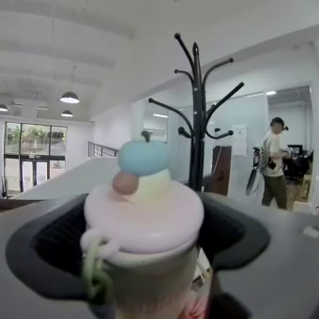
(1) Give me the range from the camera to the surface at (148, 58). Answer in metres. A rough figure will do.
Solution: The surface at (148, 58) sits 2.1m from the camera.
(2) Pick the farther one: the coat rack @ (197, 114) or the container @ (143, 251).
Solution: Of the coat rack @ (197, 114) and the container @ (143, 251), the more distant from the viewpoint is the coat rack.
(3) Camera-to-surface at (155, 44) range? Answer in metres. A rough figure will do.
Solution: The distance between the lens and the surface at (155, 44) is 1.9m.
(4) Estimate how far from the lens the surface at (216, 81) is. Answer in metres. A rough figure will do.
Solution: The distance from the camera to the surface at (216, 81) is 3.0m.
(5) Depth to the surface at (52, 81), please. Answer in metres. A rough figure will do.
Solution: The image puts the surface at (52, 81) at a depth of 3.5m.
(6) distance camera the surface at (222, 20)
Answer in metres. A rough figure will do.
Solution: The z-distance from the camera to the surface at (222, 20) is 1.0m.
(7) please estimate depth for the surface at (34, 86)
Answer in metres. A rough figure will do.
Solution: The camera sees the surface at (34, 86) at a depth of 3.6m.
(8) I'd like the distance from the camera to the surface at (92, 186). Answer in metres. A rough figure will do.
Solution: From the viewpoint of this photo, the surface at (92, 186) is 2.1m away.
